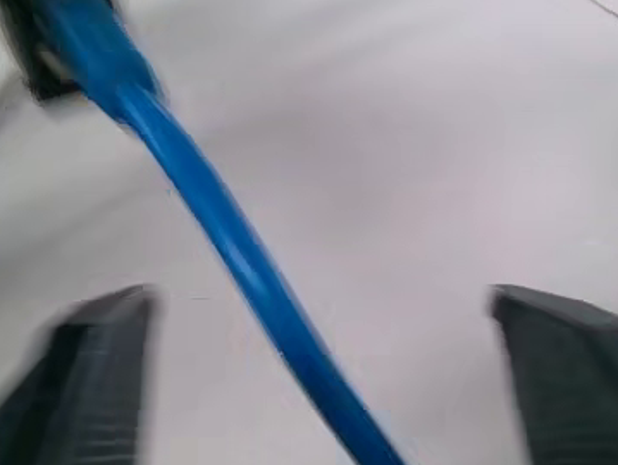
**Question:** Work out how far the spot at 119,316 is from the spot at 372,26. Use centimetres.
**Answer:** 34.5 centimetres

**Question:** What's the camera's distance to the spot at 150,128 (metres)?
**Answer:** 0.093 metres

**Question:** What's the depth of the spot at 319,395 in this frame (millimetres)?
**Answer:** 82 millimetres

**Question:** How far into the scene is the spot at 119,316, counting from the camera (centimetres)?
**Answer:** 8.4 centimetres

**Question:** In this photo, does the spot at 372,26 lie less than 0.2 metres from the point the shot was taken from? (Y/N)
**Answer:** N

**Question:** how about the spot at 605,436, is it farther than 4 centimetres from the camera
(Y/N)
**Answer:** Y

